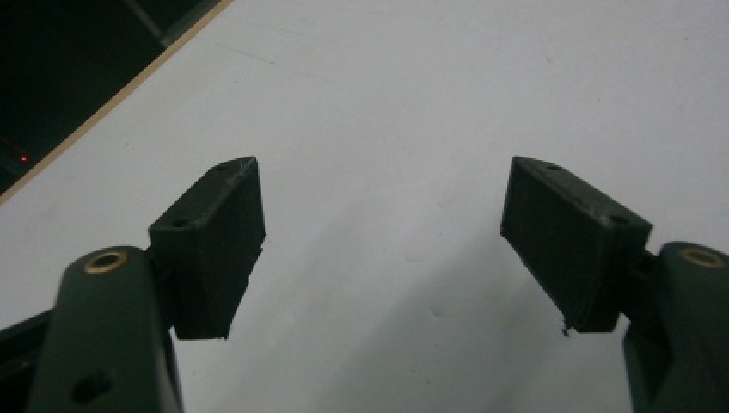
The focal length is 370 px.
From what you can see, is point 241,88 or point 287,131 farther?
point 241,88

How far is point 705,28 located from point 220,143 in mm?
229

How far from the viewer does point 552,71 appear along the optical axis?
151 millimetres

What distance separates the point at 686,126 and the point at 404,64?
0.121 m

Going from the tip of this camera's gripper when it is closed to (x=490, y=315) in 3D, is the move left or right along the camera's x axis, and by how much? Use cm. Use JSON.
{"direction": "right", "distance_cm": 3.3}

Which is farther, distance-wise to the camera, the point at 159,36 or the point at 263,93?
the point at 159,36

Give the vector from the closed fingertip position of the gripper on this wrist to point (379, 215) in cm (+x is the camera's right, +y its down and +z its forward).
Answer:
(0.1, 0.8, 3.9)

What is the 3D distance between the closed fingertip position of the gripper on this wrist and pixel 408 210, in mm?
37

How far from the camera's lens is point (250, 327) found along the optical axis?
142 millimetres

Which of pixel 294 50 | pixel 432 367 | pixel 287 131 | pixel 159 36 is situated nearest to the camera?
pixel 432 367

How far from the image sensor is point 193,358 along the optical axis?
14.5cm

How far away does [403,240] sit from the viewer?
5.34 inches

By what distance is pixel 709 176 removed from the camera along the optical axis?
0.349 ft

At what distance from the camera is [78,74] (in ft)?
3.678

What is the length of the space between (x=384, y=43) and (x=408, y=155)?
90mm

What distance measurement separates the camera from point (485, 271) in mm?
118

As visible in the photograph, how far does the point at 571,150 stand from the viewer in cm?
12.8

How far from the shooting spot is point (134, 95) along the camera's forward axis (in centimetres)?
32.9

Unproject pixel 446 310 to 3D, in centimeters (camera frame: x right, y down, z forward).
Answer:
(2.5, 3.2, 11.6)

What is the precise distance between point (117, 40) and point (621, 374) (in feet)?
4.639

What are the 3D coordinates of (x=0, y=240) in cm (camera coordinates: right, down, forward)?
(-27.0, 2.5, 27.5)

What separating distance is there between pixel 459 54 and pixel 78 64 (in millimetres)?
1341

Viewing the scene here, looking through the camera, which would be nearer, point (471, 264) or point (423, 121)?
point (471, 264)

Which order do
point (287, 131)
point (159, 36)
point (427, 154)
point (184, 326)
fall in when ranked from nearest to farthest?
point (184, 326)
point (427, 154)
point (287, 131)
point (159, 36)

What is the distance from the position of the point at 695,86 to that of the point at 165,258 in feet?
0.543

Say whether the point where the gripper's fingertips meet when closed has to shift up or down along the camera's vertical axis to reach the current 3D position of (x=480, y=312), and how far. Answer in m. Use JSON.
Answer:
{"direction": "down", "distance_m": 0.036}

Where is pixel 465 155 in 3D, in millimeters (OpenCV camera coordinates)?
(39, -20, 146)
